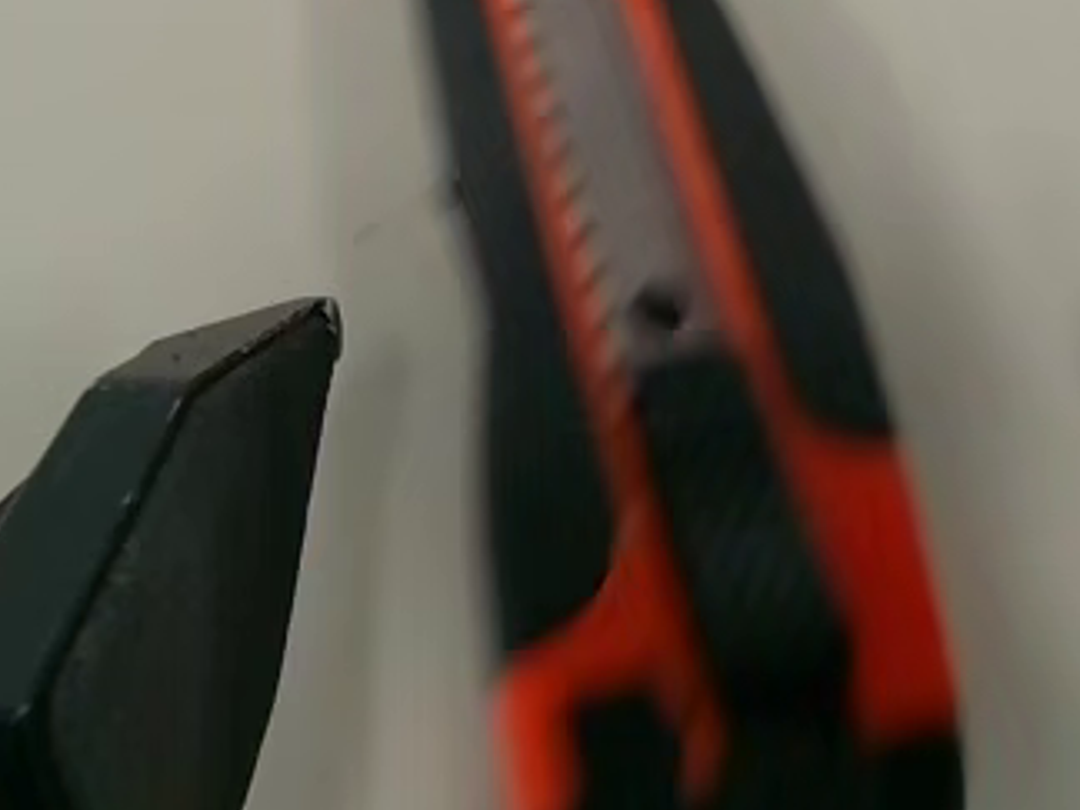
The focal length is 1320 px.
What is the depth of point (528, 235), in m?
0.12
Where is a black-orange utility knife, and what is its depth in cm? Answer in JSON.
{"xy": [728, 685], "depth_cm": 10.0}
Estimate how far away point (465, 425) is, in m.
0.13
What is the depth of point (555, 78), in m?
0.13
